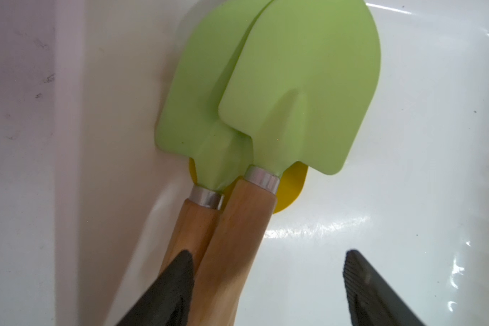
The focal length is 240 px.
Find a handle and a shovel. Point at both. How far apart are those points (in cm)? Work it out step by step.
Handle: pixel (239, 232), depth ≈ 11.1 cm
Shovel: pixel (301, 86), depth ≈ 12.2 cm
Offset across the image ≈ 7.2 cm
Depth offset = 12.2 - 11.1 = 1.1 cm
Total distance = √(offset across the image² + depth offset²) = √(7.2² + 1.1²) = 7.3 cm
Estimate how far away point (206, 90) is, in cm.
12.4
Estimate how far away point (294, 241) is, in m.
0.157
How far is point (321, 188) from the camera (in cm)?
15.4
